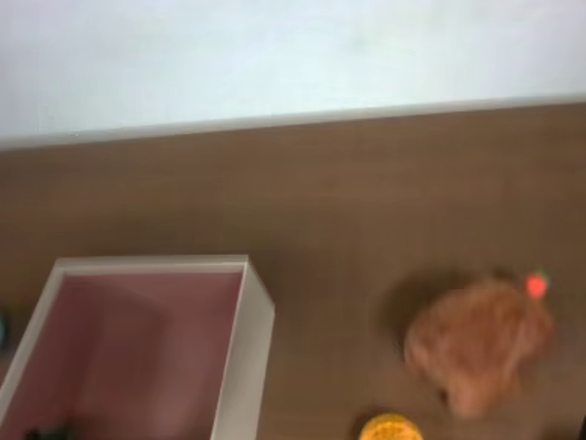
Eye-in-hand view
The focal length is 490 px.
need width of the brown plush
Options: 9.9 cm | 2.8 cm | 4.2 cm | 6.5 cm
=> 9.9 cm
